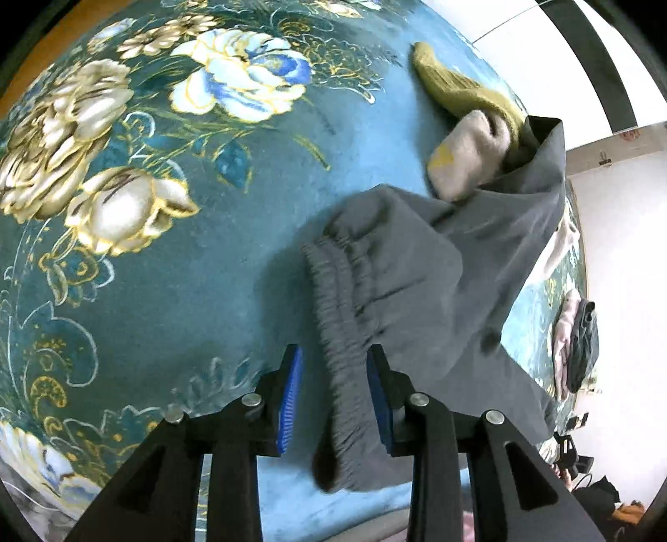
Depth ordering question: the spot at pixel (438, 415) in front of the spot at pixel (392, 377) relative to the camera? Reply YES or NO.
YES
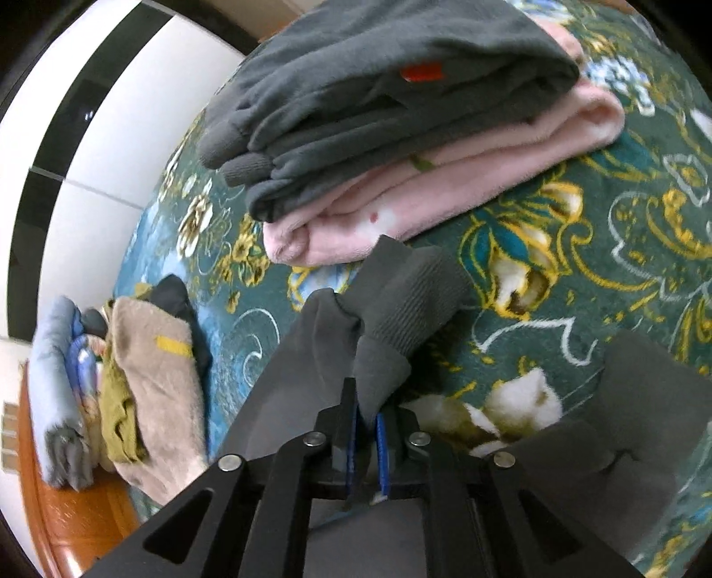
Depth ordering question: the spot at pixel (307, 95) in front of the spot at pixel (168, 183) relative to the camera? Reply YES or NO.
YES
